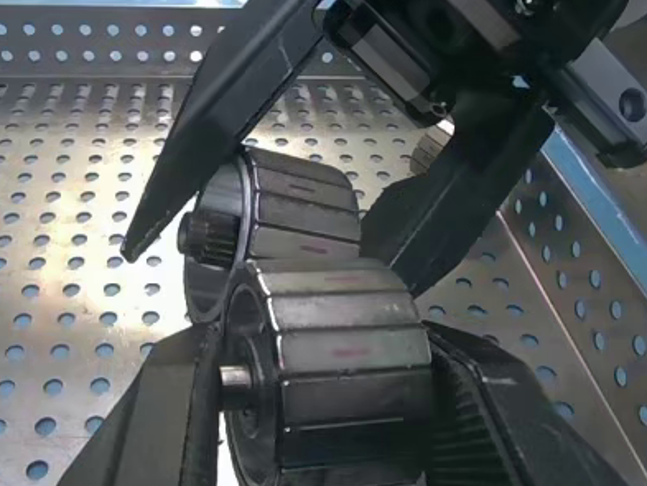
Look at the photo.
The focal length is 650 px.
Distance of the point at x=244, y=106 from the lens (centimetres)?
About 12.6 centimetres.
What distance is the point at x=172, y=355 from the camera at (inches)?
About 3.2 inches.
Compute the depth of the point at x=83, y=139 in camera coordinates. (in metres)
About 0.298 metres.
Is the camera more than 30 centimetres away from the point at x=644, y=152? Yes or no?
No.
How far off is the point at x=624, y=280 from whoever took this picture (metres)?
About 0.221 metres.
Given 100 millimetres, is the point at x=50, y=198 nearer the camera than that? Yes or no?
No.
